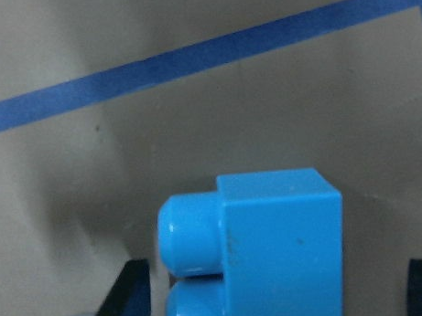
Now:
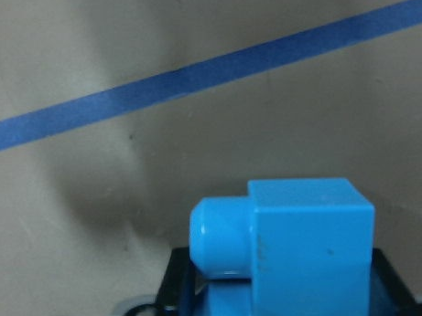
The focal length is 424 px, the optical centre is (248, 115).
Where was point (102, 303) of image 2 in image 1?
[69, 300]
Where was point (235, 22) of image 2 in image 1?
[205, 10]
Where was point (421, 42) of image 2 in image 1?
[394, 32]
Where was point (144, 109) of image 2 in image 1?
[111, 99]
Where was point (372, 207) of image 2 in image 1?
[339, 195]
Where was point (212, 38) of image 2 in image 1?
[182, 27]
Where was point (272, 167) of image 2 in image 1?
[244, 159]
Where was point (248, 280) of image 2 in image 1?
[220, 276]
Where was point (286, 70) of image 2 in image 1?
[257, 60]
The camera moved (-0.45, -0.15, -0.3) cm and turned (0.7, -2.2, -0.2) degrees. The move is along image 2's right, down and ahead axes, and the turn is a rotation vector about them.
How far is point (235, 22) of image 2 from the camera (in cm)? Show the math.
Match in image 1: (205, 10)
Lens distortion: small
Corrected for the turn = (205, 10) rotated by (-0.7, 2.2, 0.2) degrees = (222, 16)
Shift in x = 222 − 235 = -13 px
Pixels from centre = 222 − 248 = -26 px
Depth = (focal length × move right − pixels from centre × move ahead) / shift = (424 × (-0.45) − (-26) × (-0.3)) / (-13) = (-190.8 − 7.8) / (-13) = -198.6 / (-13) = 15.3 cm
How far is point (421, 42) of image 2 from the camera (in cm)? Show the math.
Match in image 1: (394, 32)
Lens distortion: small
Corrected for the turn = (394, 32) rotated by (-0.7, 2.2, 0.2) degrees = (412, 37)
Shift in x = 412 − 421 = -9 px, too small to triangulate
Estimated depth ≈ 16.0 cm
